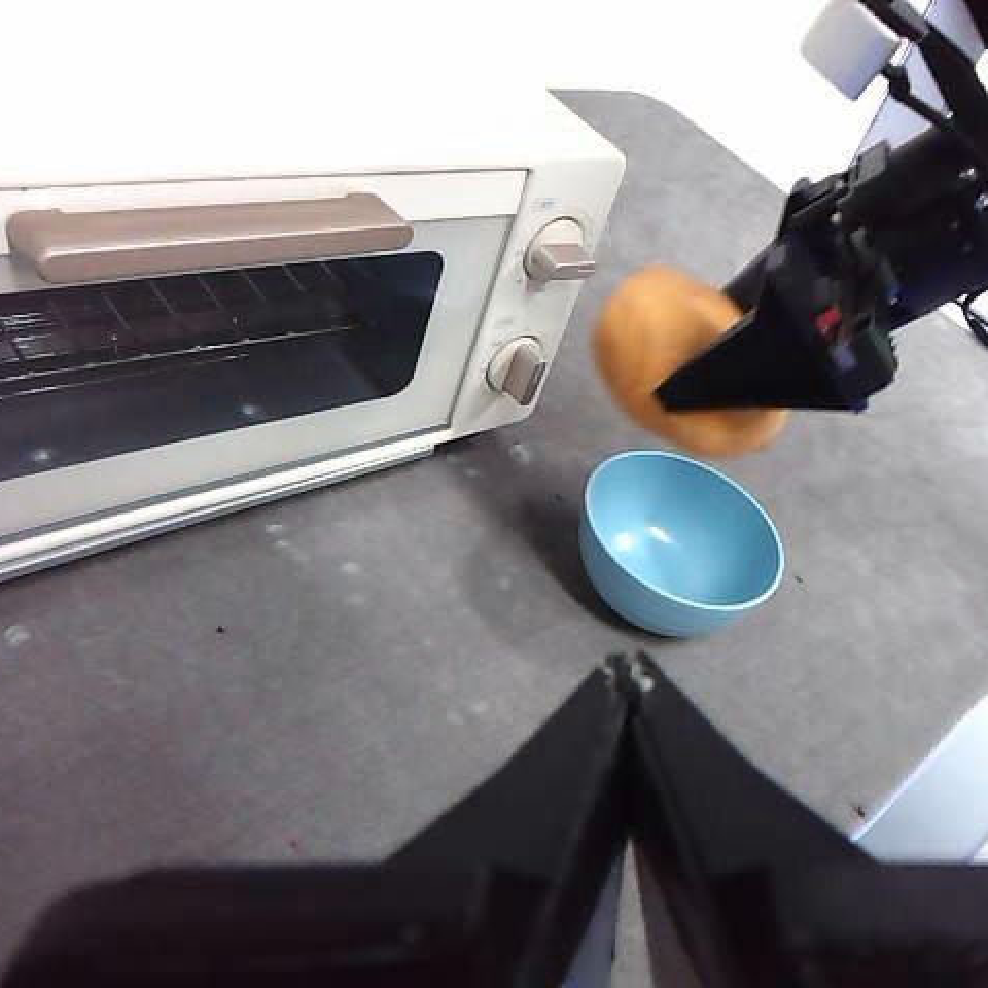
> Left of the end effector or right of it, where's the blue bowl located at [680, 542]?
right
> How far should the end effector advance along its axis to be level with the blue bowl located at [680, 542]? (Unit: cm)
41.4
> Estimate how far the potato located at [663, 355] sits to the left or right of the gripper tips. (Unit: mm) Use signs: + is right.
+16
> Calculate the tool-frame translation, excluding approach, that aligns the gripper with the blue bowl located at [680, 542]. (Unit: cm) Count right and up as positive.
(+3.1, -15.4)
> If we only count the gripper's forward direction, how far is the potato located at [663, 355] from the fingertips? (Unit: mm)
323
